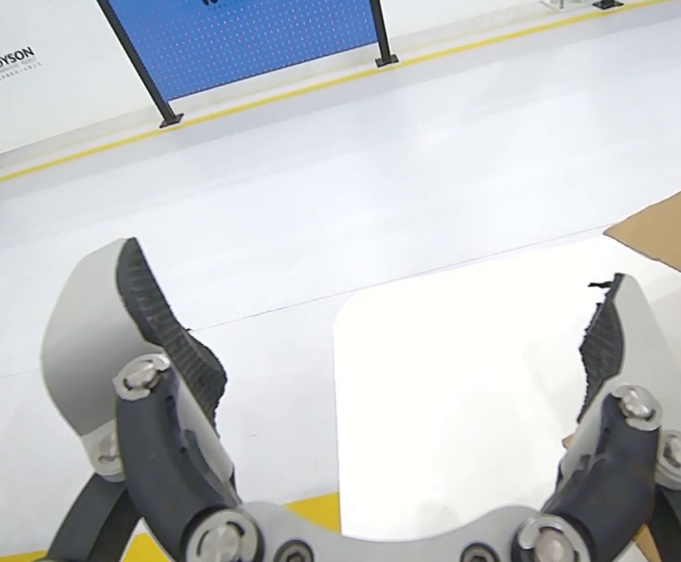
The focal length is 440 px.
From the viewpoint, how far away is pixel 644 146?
1524 mm

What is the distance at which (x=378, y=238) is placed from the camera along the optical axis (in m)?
1.542

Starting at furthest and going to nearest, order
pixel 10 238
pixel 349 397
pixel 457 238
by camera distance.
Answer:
pixel 10 238 > pixel 457 238 > pixel 349 397

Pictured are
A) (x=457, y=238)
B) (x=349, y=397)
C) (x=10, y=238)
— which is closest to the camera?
(x=349, y=397)

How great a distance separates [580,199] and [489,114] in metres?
0.726

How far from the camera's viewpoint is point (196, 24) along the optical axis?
8.147ft

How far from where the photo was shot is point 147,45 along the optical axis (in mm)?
2544

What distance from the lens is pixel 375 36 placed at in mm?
2561

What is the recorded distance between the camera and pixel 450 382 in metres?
0.437

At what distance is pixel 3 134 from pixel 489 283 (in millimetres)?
3363

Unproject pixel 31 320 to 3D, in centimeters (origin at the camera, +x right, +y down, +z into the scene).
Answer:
(-115.7, 14.6, 173.1)

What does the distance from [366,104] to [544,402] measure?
2.192m

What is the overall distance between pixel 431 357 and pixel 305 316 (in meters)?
0.951

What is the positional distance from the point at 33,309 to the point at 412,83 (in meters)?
2.061

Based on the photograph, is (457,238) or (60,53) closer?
(457,238)

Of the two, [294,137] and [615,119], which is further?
[294,137]

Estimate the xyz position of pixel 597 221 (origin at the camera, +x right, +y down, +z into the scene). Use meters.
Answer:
(0.819, -0.188, 1.332)

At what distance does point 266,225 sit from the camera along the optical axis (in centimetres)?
177.4

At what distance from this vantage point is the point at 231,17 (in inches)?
97.17

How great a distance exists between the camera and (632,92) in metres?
1.783

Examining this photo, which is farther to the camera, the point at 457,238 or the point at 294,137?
the point at 294,137

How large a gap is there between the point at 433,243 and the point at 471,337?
1026 millimetres

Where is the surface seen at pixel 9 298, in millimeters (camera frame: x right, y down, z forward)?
(-1342, 69, 1868)
